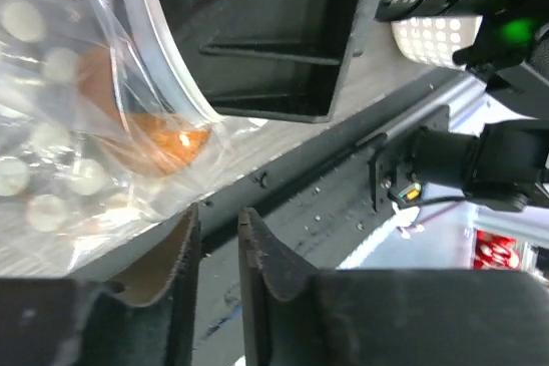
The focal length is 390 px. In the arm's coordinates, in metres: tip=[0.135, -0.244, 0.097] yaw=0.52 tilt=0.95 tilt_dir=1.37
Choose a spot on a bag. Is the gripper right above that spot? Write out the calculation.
Bag: pixel (31, 91)
Where the gripper would land: (110, 170)
Gap right in the picture ≈ -0.036 m
Gap up in the picture ≈ 0.044 m
Picture right, in the arm's axes = (cos(yaw), sin(yaw)) = (cos(0.52), sin(0.52)) = (0.868, 0.497)
Picture up, in the arm's axes = (-sin(yaw), cos(yaw)) = (-0.497, 0.868)
Move = gap right × picture right + gap up × picture up = -0.036 × (0.868, 0.497) + 0.044 × (-0.497, 0.868) = (-0.053, 0.020) m
New position = tip + move = (0.135, -0.244) + (-0.053, 0.020) = (0.082, -0.224) m
Distance to move = √((-0.053)² + 0.020²) = 0.057 m
Lined up (within 0.02 m)? 0.057 ≥ 0.02, so no
